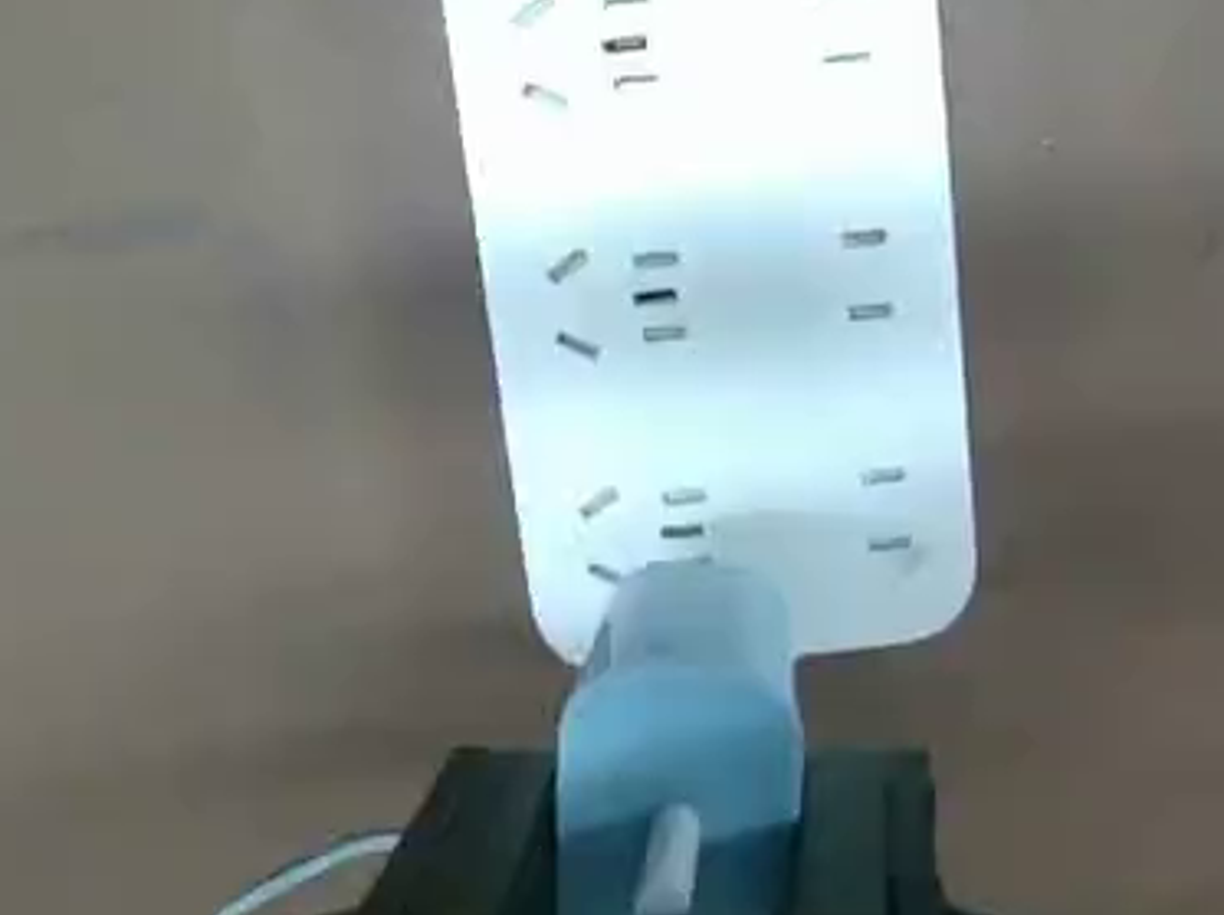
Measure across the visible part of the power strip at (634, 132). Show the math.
Physical span ~ 7.9 cm
Endpoints: (464, 146), (941, 109)
Apparent span = sqrt((941 - 464)**2 + (146 - 109)**2) = 478 px
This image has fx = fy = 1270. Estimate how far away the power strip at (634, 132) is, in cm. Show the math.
Depth = focal length * physical span / apparent span = 1270 * 7.9 / 478 = 21.0 cm
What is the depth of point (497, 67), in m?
0.207
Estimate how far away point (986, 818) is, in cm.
26.3
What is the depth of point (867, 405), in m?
0.219
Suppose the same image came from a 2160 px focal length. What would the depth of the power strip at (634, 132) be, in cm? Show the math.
Depth = focal length * physical span / apparent span = 2160 * 7.9 / 478 = 35.7 cm
